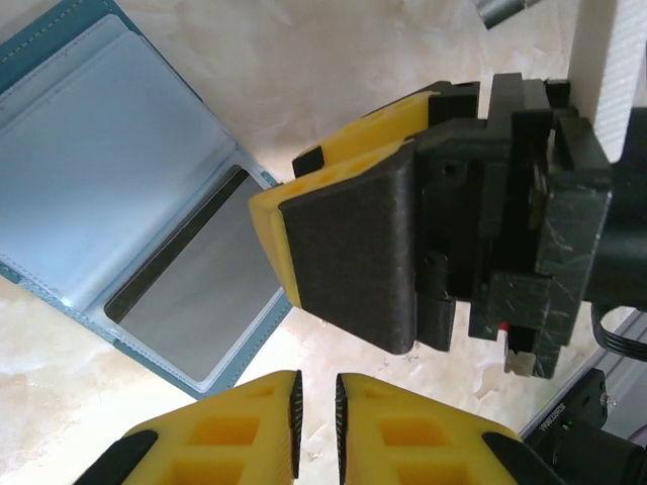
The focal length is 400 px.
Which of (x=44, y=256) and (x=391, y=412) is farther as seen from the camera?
(x=44, y=256)

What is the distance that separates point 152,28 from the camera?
167 mm

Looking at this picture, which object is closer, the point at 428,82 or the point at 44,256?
the point at 44,256

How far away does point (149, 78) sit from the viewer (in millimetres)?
168

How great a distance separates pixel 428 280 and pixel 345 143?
7.4cm

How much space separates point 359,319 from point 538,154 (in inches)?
2.49

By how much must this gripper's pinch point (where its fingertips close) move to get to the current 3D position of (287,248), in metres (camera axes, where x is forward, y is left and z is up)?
(0.021, 0.009, 0.034)

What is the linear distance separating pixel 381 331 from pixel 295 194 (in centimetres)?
4.7

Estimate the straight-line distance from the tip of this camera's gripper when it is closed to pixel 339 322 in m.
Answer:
0.030

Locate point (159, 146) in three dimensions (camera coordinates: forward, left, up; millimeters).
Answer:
(173, 69, 44)

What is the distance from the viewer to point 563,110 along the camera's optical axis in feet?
0.343

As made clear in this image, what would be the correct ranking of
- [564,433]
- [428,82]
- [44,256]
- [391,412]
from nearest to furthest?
[391,412]
[44,256]
[428,82]
[564,433]

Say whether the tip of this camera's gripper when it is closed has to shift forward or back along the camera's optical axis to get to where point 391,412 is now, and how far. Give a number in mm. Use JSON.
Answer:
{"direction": "back", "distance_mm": 24}

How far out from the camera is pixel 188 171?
18.1 centimetres

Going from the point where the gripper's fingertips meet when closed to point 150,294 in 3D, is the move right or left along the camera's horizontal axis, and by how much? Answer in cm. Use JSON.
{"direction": "left", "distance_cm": 7.1}

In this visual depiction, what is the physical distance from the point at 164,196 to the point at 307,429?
152 mm

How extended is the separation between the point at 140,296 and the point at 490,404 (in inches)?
11.68

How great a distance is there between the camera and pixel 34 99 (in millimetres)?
148

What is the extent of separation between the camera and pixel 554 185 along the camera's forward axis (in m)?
0.073

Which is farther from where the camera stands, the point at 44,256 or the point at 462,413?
the point at 44,256

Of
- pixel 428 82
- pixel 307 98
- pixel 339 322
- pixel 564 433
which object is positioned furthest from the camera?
pixel 564 433

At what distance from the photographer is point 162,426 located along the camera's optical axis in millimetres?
64

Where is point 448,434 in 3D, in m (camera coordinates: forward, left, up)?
(0.064, -0.021, -0.031)

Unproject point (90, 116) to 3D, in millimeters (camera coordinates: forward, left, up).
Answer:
(158, 91, 52)

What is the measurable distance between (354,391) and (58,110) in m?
0.153

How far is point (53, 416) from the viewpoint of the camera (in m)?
0.159

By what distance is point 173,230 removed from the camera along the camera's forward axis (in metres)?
0.177
